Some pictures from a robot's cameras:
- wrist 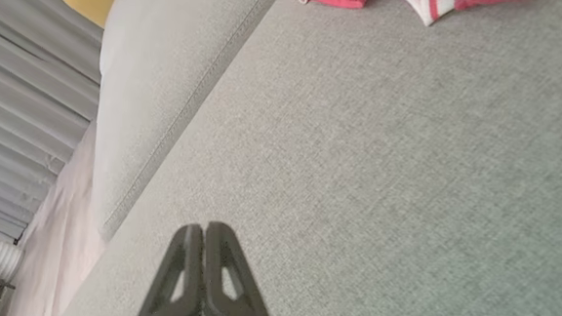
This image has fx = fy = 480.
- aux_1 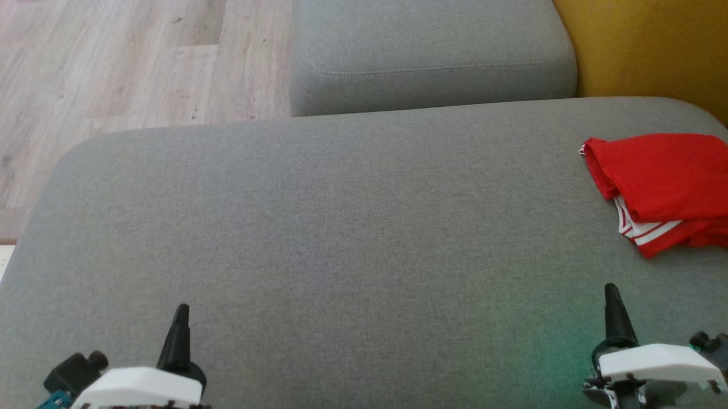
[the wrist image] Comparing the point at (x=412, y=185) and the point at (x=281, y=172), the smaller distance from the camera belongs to the point at (x=412, y=185).
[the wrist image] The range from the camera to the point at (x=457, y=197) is 178 mm.
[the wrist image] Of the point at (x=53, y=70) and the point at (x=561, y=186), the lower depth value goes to the point at (x=561, y=186).
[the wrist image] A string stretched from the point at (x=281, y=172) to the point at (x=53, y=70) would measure 3860 mm.
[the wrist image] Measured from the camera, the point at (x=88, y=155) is 3176 mm away.
